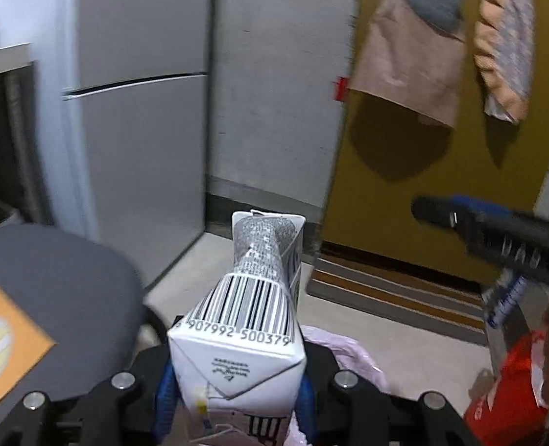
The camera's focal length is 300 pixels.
### distance camera point (70, 234)
1) 11.7 inches 2) 23.1 inches
1

### What distance separates point (61, 360) from the camera?
1) 16.6 inches 2) 4.1 inches 3) 10.4 inches 4) 6.5 inches
4

### How far off is point (20, 350) from whoever took this picture?
1) 4.4 inches 2) 12.8 inches 3) 9.0 inches 4) 6.3 inches
4

### How far away from the viewer does point (252, 327) sit?
1) 1.8 inches 2) 1.0 inches 3) 3.2 inches
3

